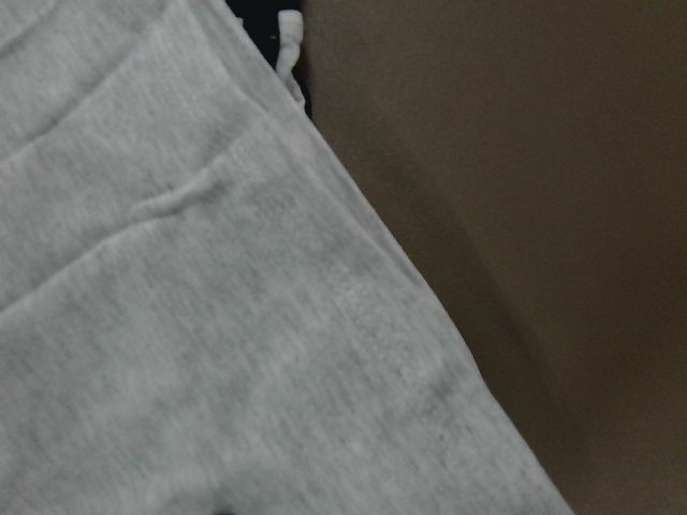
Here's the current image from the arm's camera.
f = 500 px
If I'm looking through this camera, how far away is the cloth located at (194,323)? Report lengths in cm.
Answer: around 14.1 cm
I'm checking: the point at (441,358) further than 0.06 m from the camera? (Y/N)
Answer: Y
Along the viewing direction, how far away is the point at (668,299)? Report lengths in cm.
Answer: around 15.2 cm
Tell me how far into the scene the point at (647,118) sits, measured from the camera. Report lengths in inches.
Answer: around 6.1 in
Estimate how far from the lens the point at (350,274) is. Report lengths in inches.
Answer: around 5.6 in
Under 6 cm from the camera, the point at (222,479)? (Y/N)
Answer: N
